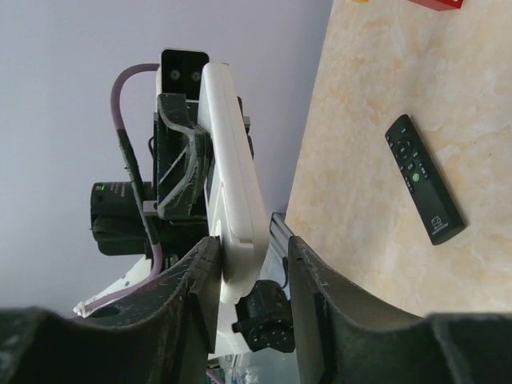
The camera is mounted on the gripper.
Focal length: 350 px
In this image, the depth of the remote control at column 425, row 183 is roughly 35.5 cm.
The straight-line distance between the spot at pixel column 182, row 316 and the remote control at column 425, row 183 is 34.2 cm.
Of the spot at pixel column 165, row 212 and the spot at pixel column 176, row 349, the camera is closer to the spot at pixel column 176, row 349.
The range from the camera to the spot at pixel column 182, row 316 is 7.4 cm.
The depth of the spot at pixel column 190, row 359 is 7.9 cm.
